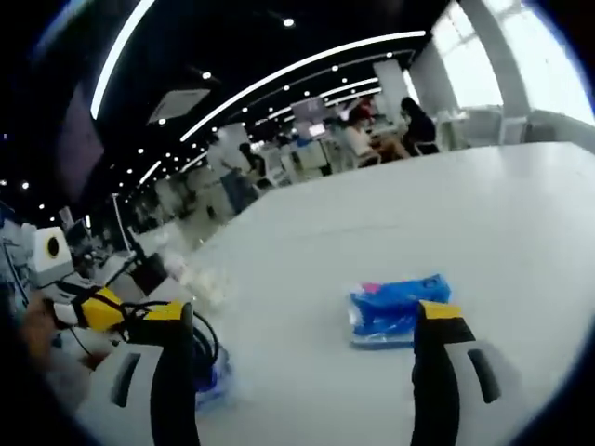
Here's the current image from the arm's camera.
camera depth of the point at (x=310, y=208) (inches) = 27.6
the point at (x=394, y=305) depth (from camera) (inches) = 8.1
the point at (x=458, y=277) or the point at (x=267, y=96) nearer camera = point at (x=458, y=277)
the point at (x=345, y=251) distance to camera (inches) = 15.7
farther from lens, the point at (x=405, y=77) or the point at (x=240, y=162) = point at (x=405, y=77)
